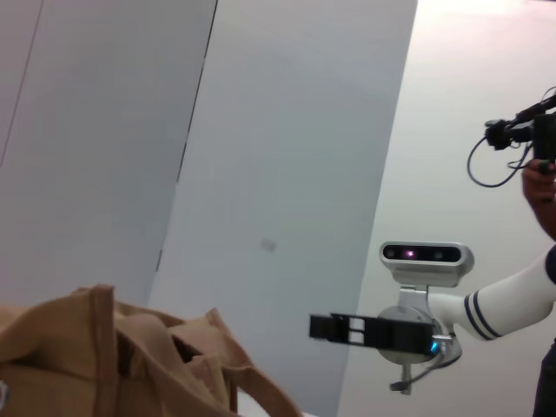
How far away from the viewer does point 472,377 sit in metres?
2.06

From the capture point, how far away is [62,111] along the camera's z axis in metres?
0.71

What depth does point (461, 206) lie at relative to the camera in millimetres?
2454

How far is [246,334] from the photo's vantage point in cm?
104.6

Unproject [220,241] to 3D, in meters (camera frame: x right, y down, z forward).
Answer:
(-0.103, 0.062, 1.047)

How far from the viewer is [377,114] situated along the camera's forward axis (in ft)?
3.54

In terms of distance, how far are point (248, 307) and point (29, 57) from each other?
605 mm

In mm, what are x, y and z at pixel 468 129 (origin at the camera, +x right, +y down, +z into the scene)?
(933, -390, 2535)

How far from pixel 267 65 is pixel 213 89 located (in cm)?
11.8

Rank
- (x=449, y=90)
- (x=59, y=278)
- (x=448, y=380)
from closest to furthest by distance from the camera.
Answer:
(x=59, y=278) → (x=448, y=380) → (x=449, y=90)

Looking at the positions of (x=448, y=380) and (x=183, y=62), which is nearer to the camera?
(x=183, y=62)

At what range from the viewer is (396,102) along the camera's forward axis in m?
1.09

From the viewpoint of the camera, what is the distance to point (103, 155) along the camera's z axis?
2.652 feet

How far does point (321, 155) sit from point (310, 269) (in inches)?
9.14

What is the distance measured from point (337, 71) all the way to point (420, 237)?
153.3 centimetres

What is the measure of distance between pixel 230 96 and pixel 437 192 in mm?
1668

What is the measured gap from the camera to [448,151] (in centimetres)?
251.5

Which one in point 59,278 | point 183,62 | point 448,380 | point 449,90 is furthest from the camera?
point 449,90

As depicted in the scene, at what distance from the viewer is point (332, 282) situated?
1063 mm

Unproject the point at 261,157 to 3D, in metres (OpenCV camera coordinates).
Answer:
(-0.022, -0.106, 1.055)

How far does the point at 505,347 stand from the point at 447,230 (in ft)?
1.91

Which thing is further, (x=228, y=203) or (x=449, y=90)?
(x=449, y=90)
